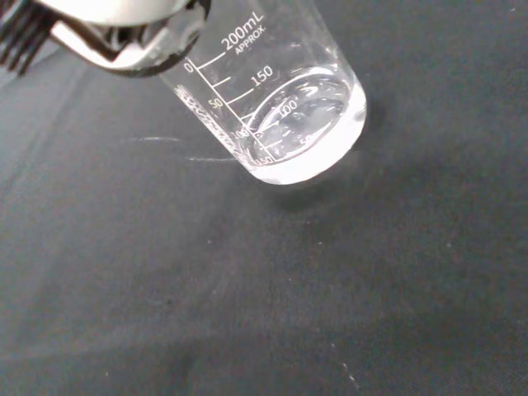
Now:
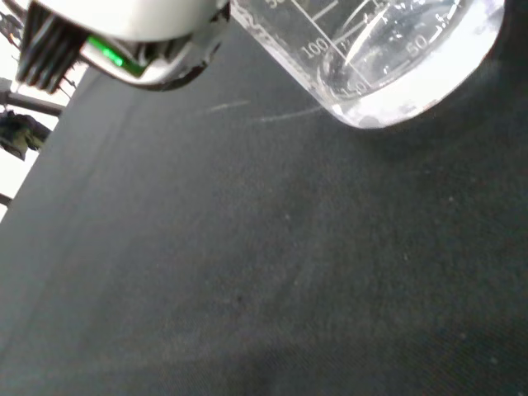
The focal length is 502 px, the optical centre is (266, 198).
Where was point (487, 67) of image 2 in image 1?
[351, 155]
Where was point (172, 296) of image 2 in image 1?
[110, 297]
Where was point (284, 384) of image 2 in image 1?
[202, 362]
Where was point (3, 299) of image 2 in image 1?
out of view
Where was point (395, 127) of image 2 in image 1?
[290, 186]
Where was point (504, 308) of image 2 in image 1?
[342, 315]
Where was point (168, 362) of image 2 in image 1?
[107, 349]
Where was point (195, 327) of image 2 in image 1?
[131, 322]
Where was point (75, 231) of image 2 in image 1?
[2, 231]
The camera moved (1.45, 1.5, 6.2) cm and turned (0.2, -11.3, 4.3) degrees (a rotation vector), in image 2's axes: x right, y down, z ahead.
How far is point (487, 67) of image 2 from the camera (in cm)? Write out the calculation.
Same point in image 1: (351, 155)
Lens distortion: small
Corrected for the turn = (351, 155) rotated by (-0.2, 11.3, -4.3) degrees = (454, 144)
Shift in y = 144 - 67 = 77 px
Pixels from centre = 144 - 198 = -54 px
Depth = (focal length * move down - pixels from centre * move ahead) / shift = (502 * 1.5 - (-54) * 6.2) / 77 = (753 - (-334.8)) / 77 = 1087.8 / 77 = 14.1 cm
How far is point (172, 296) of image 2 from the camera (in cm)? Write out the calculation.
Same point in image 1: (110, 297)
Lens distortion: small
Corrected for the turn = (110, 297) rotated by (-0.2, 11.3, -4.3) degrees = (221, 302)
Shift in x = 221 - 172 = 49 px
Pixels from centre = 221 - 266 = -45 px
Depth = (focal length * move right - pixels from centre * move ahead) / shift = (502 * 1.45 - (-45) * 6.2) / 49 = (727.9 - (-279)) / 49 = 1006.9 / 49 = 20.5 cm
